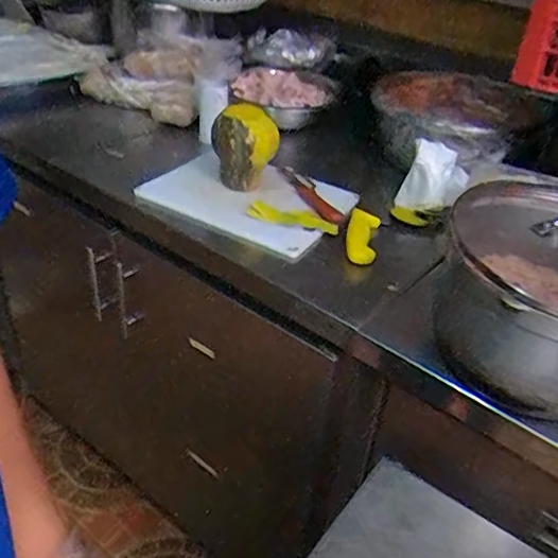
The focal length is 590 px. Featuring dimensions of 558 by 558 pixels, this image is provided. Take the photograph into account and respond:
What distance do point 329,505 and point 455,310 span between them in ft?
1.287

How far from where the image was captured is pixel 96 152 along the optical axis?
3.655 ft

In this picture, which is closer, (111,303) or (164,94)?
(111,303)

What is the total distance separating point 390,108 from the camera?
3.154 feet

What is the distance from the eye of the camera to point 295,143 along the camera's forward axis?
1.063 meters

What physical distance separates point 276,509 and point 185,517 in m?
0.164

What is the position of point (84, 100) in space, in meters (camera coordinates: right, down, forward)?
(-0.370, -0.340, 1.118)

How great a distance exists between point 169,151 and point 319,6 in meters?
0.442

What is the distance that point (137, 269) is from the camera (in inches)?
34.79

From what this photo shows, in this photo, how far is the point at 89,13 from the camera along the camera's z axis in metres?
1.177

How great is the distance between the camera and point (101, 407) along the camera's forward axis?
978 mm

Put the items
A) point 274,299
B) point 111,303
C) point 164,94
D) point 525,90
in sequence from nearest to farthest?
1. point 274,299
2. point 525,90
3. point 111,303
4. point 164,94

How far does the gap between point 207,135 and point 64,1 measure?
0.468m

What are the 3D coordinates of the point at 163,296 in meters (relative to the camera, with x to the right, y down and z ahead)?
(-0.171, 0.026, 0.875)

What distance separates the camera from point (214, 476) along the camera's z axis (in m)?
0.917

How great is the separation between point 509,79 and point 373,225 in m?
0.327

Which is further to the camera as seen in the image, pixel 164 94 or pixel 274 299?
pixel 164 94

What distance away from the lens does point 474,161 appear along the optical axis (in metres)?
0.872

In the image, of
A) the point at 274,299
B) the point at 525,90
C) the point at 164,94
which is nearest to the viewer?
the point at 274,299

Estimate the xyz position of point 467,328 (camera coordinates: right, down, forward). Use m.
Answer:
(0.177, 0.046, 0.554)

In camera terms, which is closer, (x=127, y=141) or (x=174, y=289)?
(x=174, y=289)

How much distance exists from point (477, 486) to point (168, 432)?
489 millimetres

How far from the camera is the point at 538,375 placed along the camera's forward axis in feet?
1.692
